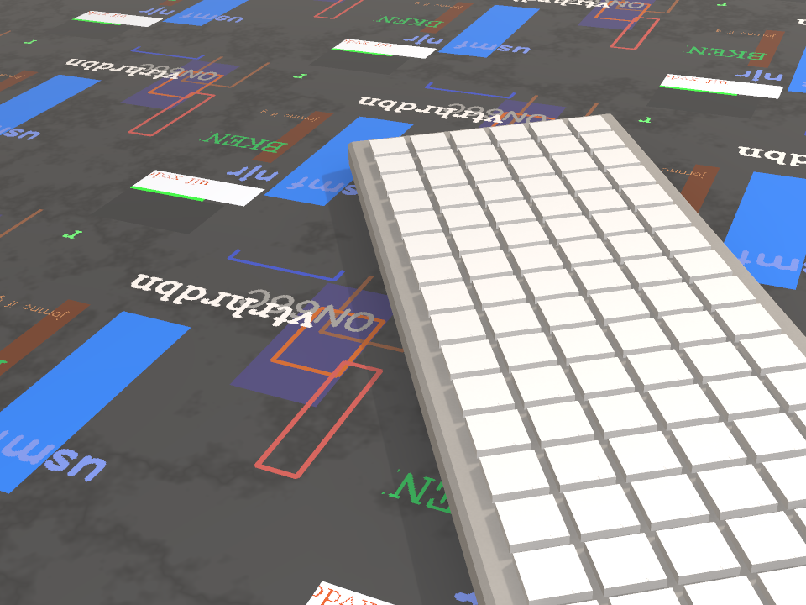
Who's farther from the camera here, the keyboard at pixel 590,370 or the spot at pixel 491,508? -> the keyboard at pixel 590,370
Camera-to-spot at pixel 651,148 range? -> 51.4 cm
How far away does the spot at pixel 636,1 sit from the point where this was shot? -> 70.9 cm
